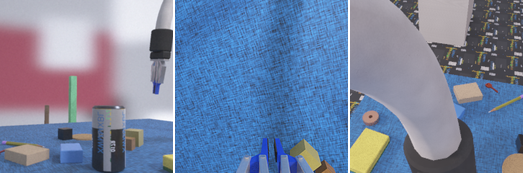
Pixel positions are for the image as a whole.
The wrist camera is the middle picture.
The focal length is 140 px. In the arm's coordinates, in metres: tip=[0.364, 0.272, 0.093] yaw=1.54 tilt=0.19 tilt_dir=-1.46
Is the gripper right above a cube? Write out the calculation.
Cube: pixel (307, 153)
Spot straight below the gripper: (280, 107)
Gap right in the image ≈ 0.057 m
Gap up in the image ≈ -0.080 m
Image right, in the arm's axes = (cos(yaw), sin(yaw)) = (cos(1.54), sin(1.54)) = (0.031, 1.000)
Image up, in the arm's axes = (-sin(yaw), cos(yaw)) = (-1.000, 0.031)
Move = gap right * image right + gap up * image up = 0.057 * (0.031, 1.000) + (-0.080) * (-1.000, 0.031) = (0.082, 0.055) m
New position = tip + move = (0.364, 0.272) + (0.082, 0.055) = (0.446, 0.327) m
Distance to move = sqrt(0.082^2 + 0.055^2) = 0.099 m
Lined up (within 0.02 m)? 0.099 >= 0.02, so no
